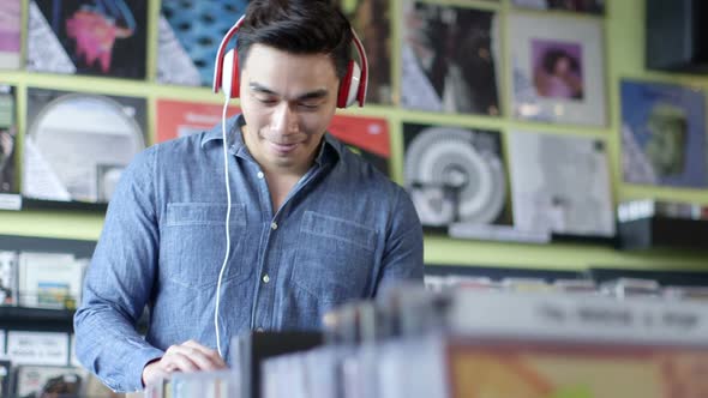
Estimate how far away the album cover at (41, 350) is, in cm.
298.0
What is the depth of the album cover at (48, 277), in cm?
298.0
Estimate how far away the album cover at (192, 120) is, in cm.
319.1
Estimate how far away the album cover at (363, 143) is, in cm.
336.7
